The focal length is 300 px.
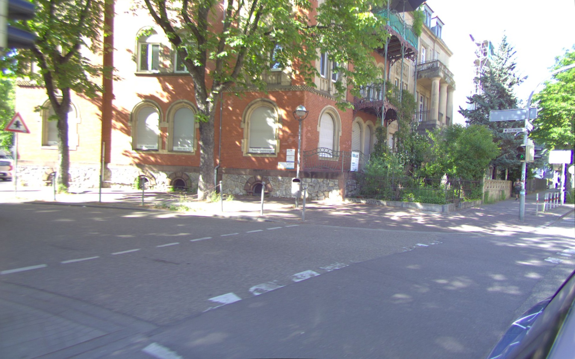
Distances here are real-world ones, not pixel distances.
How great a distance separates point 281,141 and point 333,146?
3456 millimetres

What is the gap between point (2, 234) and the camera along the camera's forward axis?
5766 mm

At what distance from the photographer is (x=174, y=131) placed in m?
16.1

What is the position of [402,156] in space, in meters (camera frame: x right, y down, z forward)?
(6.72, -1.09, 16.80)

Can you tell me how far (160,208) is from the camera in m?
10.1

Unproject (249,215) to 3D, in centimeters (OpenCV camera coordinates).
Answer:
(-108, 118, 924)

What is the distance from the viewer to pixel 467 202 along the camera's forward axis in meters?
14.0

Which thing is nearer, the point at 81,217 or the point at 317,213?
the point at 81,217

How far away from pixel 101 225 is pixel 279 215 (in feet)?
16.0

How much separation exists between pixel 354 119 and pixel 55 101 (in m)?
14.9

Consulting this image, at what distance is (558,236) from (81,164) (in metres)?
20.0

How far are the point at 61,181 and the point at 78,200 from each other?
3020 millimetres

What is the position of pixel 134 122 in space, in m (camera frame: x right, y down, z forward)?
(-8.09, -2.81, 16.14)

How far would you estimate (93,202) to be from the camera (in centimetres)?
1061

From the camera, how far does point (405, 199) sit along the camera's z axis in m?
12.8

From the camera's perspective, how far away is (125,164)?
16000 millimetres

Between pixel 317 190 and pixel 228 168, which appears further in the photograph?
pixel 228 168

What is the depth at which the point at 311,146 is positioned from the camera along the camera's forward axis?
14.7m

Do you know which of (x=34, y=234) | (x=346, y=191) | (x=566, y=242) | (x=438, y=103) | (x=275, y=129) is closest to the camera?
(x=34, y=234)

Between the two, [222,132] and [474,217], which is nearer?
[474,217]

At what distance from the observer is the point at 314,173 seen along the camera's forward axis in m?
14.0

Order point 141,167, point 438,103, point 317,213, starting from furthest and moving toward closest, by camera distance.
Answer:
1. point 438,103
2. point 141,167
3. point 317,213

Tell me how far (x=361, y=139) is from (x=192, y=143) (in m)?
10.2
